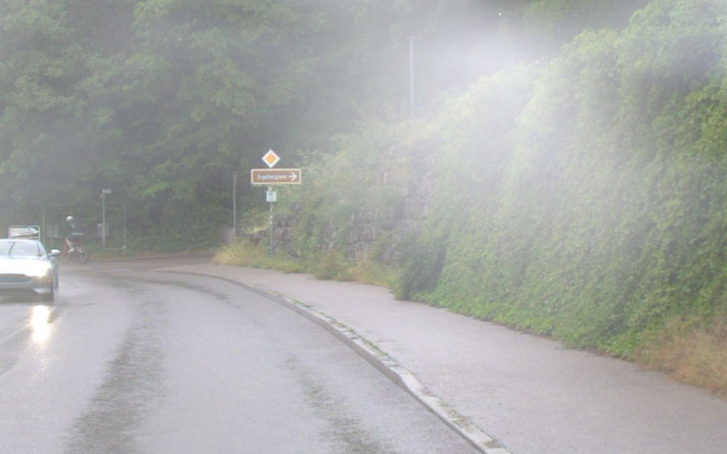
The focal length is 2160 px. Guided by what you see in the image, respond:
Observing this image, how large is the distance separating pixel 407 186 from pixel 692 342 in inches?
1019

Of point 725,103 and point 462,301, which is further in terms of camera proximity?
point 462,301

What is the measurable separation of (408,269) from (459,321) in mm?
15661

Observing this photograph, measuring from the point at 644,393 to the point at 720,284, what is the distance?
2825mm

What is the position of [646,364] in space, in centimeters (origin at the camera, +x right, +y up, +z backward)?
(264, -127, -2027)

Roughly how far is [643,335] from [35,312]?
24640 millimetres

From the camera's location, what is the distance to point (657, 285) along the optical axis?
2201 cm

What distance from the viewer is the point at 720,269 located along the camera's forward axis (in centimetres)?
2018

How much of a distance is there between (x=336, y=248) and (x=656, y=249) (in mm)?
36368

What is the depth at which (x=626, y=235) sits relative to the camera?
2392 centimetres

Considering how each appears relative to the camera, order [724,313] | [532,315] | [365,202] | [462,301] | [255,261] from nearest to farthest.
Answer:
[724,313], [532,315], [462,301], [365,202], [255,261]

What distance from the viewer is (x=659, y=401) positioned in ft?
56.7

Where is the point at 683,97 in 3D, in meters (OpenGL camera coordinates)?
(3.35, 1.34, -22.74)

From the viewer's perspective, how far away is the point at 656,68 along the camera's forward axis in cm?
2253

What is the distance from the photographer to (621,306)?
22749 millimetres

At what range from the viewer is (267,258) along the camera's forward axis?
67.2 m

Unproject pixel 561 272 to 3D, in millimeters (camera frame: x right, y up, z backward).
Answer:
(2472, -568, -27187)

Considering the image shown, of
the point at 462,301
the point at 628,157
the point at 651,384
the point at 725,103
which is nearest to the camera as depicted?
the point at 651,384

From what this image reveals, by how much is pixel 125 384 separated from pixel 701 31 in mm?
6683

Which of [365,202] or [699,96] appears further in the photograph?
[365,202]

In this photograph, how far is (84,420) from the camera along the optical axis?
54.8ft

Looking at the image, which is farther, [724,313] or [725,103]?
[725,103]

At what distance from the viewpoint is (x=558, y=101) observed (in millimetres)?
27651
